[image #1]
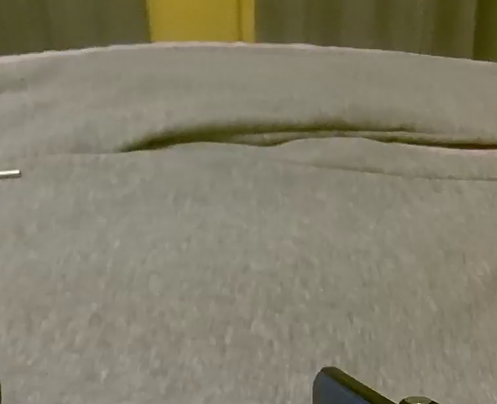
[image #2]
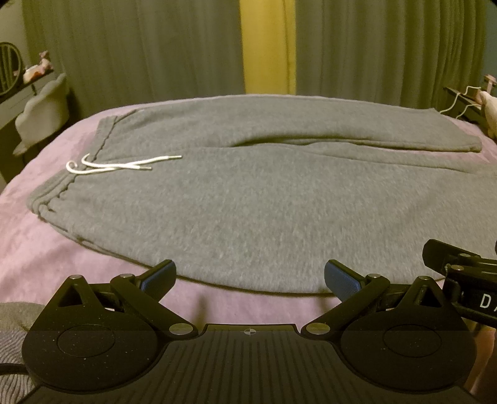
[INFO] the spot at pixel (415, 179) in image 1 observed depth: 0.369 metres
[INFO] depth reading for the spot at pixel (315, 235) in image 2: 0.231 metres
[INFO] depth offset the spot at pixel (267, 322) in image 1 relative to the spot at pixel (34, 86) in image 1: -0.252 metres
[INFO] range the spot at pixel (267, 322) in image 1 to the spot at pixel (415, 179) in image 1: 0.194 metres
